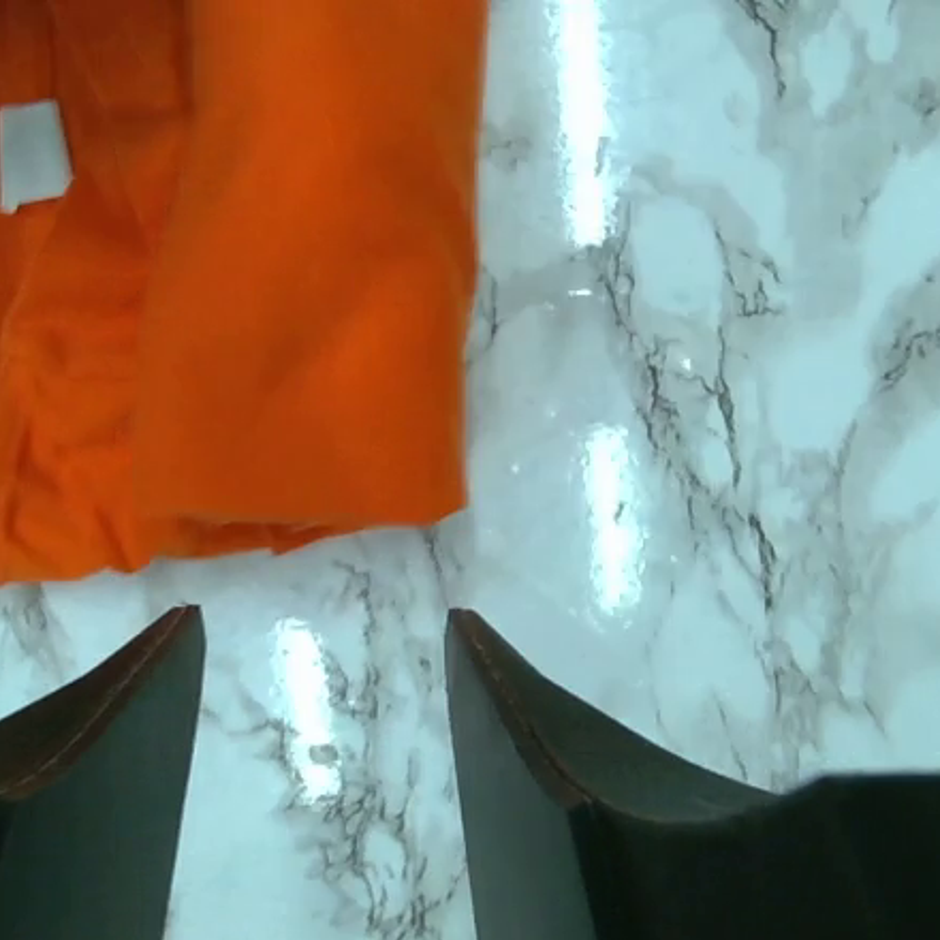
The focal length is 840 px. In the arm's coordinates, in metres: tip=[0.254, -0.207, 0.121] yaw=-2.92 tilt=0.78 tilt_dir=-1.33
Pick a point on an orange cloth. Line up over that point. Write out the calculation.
Orange cloth: at (214, 212)
Spot straight below the gripper: (348, 549)
Error right in the picture: about -0.030 m
Error up in the picture: about 0.090 m
Picture right, in the arm's axes = (cos(yaw), sin(yaw)) = (cos(-2.92), sin(-2.92)) = (-0.976, -0.220)
Picture up, in the arm's axes = (-sin(yaw), cos(yaw)) = (0.220, -0.976)
Move = error right * picture right + error up * picture up = -0.030 * (-0.976, -0.220) + 0.090 * (0.220, -0.976) = (0.049, -0.081) m
New position = tip + move = (0.254, -0.207) + (0.049, -0.081) = (0.303, -0.288) m
Length of the move = sqrt(0.049^2 + (-0.081)^2) = 0.095 m
Lined up already (within 0.02 m)? 0.095 >= 0.02, so no
